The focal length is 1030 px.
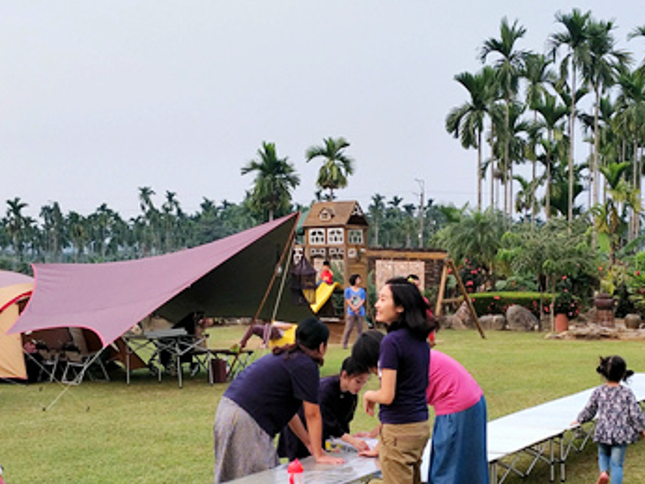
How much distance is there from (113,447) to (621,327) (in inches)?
693

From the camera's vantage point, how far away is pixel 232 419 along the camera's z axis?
5.50 meters

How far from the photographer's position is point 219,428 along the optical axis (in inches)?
218

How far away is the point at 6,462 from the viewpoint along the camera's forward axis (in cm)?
899

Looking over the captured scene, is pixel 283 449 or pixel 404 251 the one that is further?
pixel 404 251

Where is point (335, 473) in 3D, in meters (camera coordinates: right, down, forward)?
(0.07, 1.23, 5.39)

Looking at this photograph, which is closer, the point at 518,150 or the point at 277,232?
the point at 277,232

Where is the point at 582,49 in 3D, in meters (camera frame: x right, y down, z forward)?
(11.56, -8.49, 46.26)

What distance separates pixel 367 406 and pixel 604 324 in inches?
789

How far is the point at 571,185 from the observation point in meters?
45.4

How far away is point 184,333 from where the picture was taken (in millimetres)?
16539

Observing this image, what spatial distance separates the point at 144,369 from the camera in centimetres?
1718

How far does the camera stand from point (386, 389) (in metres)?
5.12

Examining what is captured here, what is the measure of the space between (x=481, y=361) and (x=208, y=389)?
549cm

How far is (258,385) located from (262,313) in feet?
34.8

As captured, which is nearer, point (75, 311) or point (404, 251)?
point (75, 311)

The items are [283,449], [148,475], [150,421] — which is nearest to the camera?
[283,449]

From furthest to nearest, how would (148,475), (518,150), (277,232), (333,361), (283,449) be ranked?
(518,150) → (333,361) → (277,232) → (148,475) → (283,449)

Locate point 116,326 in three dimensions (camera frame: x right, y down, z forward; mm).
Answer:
(-2534, 1053, 12870)

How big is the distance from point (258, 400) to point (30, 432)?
5940 millimetres

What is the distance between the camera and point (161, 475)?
824cm

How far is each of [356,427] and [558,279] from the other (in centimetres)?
1794

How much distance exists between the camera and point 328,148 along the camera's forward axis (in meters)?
54.3
